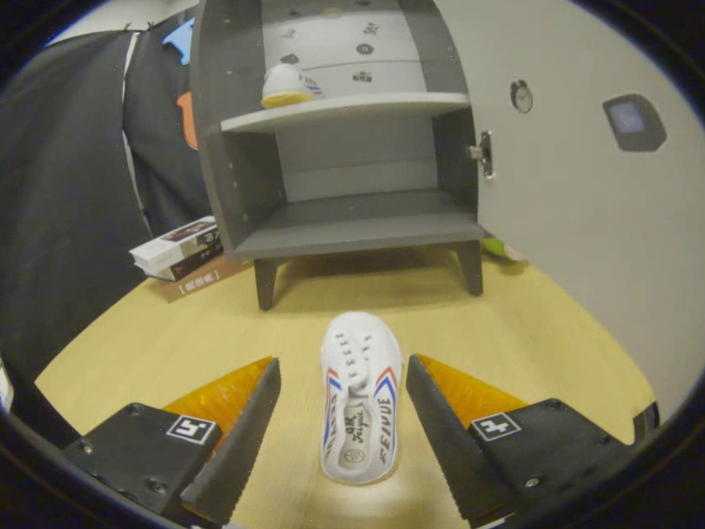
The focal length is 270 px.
> Quick one: the white shoe near (360, 397) nearer the lens than the desk near (544, 327)?
A) No
B) Yes
B
> pixel (471, 326) or pixel (205, 327) nearer to camera
A) pixel (471, 326)
B) pixel (205, 327)
A
> Pixel (519, 207) vs pixel (168, 204), which is nearer the lens?
A) pixel (519, 207)
B) pixel (168, 204)
A
> how far is the white shoe near (360, 397) from the desk near (544, 327) in real life
A) 556 mm
B) 258 mm
B
> Pixel (228, 121) — depth?
A) 270 mm
B) 804 mm
C) 157 mm
D) 466 mm
A
> What's the length of the vector from pixel (471, 326) to pixel (519, 207)?
A) 176 mm
B) 107 mm
A
> Please report the distance between the lens and pixel (536, 315).
A) 630 mm
B) 295 mm
C) 138 mm
D) 1344 mm
B
> More than 800 mm between the camera and pixel (312, 331)?
A) Yes
B) No
B
